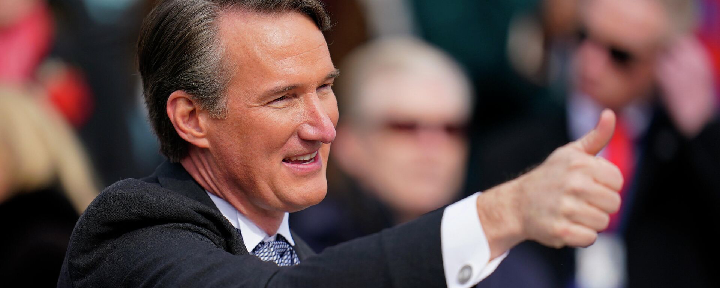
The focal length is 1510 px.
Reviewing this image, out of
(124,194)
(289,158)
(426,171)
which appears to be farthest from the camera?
(426,171)

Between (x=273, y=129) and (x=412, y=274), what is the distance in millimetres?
1424

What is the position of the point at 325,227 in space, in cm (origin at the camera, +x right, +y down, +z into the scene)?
(-22, 53, 955)

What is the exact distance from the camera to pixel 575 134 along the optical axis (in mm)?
9078

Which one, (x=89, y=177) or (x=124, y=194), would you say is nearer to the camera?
(x=124, y=194)

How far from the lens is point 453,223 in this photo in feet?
11.6

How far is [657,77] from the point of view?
8.99 metres

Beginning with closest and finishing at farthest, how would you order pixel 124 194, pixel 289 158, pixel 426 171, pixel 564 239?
1. pixel 564 239
2. pixel 124 194
3. pixel 289 158
4. pixel 426 171

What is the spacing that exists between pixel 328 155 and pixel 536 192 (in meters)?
1.80

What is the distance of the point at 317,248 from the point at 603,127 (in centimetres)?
589

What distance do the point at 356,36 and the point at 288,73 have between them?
6.58 meters

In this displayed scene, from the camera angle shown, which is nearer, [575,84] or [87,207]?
[87,207]

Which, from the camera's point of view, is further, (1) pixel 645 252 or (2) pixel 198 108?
(1) pixel 645 252

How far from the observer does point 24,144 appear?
1014cm

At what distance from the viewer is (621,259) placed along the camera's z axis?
8.65 metres

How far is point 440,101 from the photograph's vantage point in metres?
10.2

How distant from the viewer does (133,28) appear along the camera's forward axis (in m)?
11.6

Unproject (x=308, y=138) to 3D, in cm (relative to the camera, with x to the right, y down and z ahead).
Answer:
(-17, -2, 480)

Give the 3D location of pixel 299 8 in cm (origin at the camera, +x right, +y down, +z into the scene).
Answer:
(-20, -45, 500)

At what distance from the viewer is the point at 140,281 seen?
13.0 ft

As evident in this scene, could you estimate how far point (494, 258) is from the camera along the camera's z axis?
3523 millimetres

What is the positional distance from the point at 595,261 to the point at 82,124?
4.57m

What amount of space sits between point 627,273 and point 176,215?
487 cm
